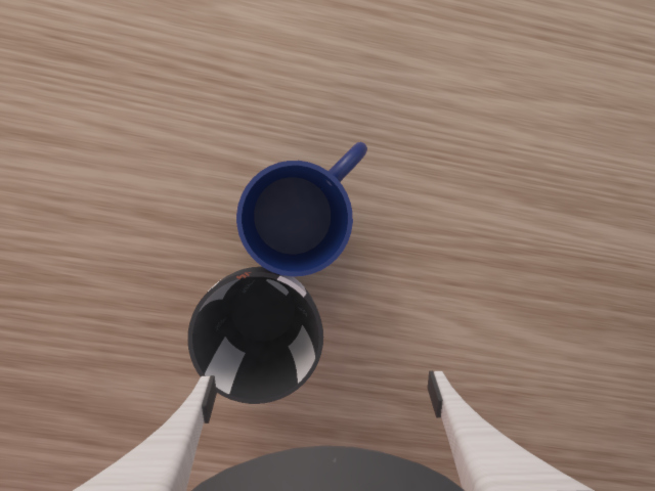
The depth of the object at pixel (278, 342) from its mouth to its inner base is 3.4 in.
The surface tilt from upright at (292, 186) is 90°.
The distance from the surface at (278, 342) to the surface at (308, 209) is 4.5 in.
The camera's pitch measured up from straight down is 7°.
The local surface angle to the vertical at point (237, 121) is 90°.
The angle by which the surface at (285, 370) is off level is 84°.
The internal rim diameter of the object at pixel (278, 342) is 3.3 in.
